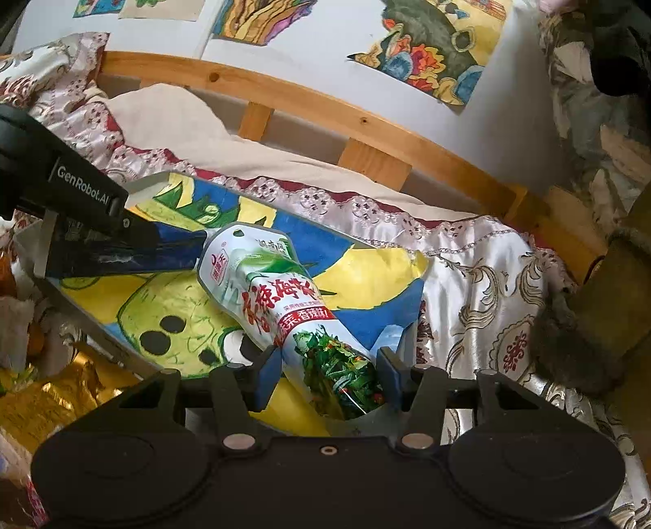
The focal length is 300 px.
(1) What's the depth of the spot at pixel 374,250 in this frame? A rough figure will do.
Solution: about 34 cm
(2) For the spot at pixel 577,309 and the spot at pixel 429,51, which is farther from the camera?
Solution: the spot at pixel 429,51
(3) Find the satin spread. Give the pixel, then the depth in centimeters.
Solution: 488,293, 29 cm
(4) How far is the snack packet seen at 280,301 located from the spot at pixel 529,213? A rough figure will do.
Solution: about 53 cm
(5) How far away from the viewer does the cream pillow seen at 175,117 sit? A rough figure will do.
Solution: about 42 cm
